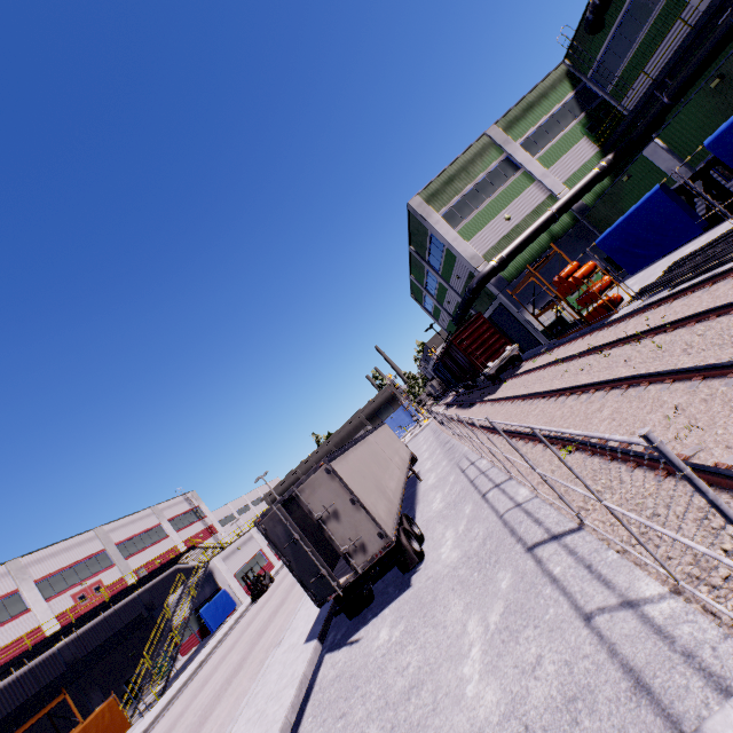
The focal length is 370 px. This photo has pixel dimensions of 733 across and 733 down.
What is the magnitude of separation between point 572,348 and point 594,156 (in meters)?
19.1

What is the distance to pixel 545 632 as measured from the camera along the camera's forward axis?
464 centimetres

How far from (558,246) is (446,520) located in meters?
23.4

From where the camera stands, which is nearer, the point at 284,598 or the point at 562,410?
the point at 562,410

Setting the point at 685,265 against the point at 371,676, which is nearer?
the point at 371,676

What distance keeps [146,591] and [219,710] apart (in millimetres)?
30735

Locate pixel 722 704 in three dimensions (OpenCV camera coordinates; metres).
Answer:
(2.65, 2.53, 2.73)

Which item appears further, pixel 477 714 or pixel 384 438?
pixel 384 438

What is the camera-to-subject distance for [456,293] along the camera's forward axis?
35.3m

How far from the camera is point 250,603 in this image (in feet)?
97.2

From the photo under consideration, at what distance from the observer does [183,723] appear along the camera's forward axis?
14.5 meters

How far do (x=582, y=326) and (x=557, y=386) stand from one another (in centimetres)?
915

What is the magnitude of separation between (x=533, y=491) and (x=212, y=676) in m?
19.4

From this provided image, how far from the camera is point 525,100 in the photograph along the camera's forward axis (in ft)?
93.3

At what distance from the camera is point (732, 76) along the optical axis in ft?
48.5

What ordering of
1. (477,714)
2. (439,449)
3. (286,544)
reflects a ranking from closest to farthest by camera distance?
1. (477,714)
2. (286,544)
3. (439,449)

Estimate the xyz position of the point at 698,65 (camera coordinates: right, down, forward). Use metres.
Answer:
(18.07, -16.38, 19.97)

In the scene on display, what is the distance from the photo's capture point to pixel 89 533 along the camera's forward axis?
35.9 meters

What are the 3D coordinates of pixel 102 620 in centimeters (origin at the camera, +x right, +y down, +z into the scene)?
(-2250, 2162, 3123)

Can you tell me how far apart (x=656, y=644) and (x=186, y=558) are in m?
50.4

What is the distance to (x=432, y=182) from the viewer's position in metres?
28.7

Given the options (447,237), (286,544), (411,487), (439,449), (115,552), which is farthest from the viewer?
(115,552)

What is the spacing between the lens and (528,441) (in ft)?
34.7
